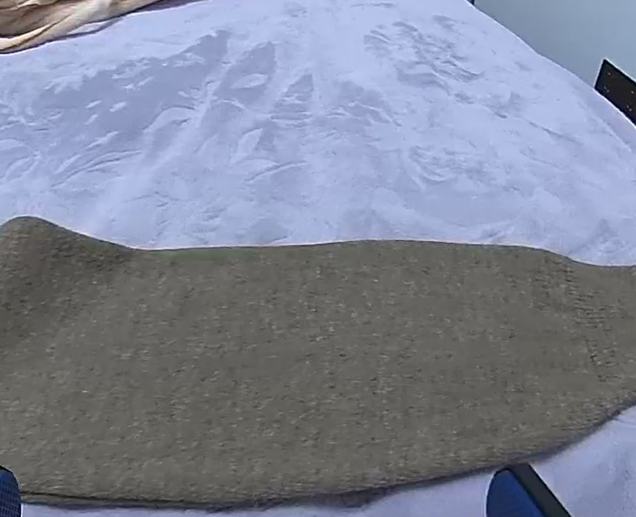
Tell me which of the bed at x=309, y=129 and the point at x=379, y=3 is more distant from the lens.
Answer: the point at x=379, y=3
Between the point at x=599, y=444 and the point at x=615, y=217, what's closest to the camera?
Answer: the point at x=599, y=444
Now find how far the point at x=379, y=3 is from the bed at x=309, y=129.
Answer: ~9.6 inches
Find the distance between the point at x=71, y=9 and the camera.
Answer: ~19.7 inches
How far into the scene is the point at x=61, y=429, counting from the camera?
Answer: ~7.7 inches
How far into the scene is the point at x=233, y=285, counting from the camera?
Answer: ~10.1 inches
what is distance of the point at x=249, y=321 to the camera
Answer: ~9.5 inches
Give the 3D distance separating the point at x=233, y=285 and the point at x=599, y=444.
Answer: ~7.1 inches
